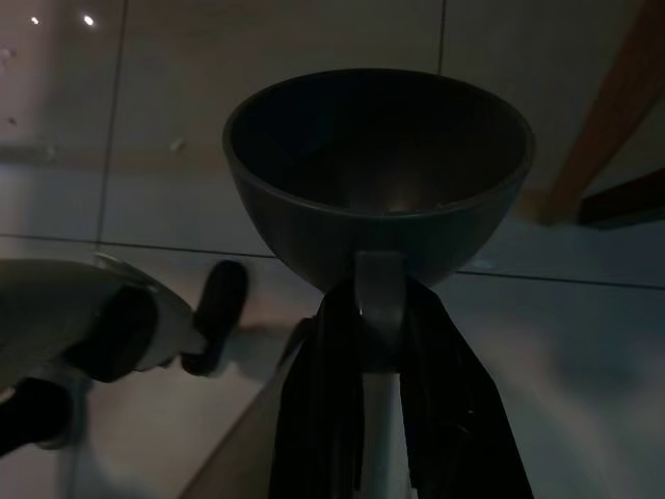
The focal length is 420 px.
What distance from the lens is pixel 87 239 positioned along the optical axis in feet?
2.39

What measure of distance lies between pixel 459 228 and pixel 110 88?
2.891 ft

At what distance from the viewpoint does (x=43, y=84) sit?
2.700ft

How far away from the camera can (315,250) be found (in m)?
0.11

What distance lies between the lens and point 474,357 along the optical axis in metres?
0.08

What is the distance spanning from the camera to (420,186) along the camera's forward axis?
18.0 centimetres

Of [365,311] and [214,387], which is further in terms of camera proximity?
[214,387]

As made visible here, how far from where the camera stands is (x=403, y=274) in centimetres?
9.8

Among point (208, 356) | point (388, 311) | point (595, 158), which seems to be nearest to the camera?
point (388, 311)

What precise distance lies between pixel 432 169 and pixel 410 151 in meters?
0.01

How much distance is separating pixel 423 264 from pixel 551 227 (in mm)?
603

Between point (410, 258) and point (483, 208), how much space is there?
21 mm

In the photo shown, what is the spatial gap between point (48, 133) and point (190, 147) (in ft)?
0.98

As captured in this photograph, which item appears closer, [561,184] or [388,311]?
[388,311]

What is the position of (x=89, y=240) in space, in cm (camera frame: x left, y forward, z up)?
(42.2, 72.7, 0.0)

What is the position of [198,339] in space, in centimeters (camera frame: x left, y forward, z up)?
(19.1, 59.8, -14.0)

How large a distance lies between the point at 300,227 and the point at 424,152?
0.09 m

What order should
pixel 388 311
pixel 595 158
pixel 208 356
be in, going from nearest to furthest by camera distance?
pixel 388 311
pixel 595 158
pixel 208 356

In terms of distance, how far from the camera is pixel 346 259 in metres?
0.11

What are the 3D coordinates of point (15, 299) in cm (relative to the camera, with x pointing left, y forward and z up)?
(20.5, 27.0, -3.8)

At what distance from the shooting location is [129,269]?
1.310 feet

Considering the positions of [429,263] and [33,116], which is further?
[33,116]

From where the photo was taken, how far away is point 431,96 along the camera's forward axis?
0.16 metres
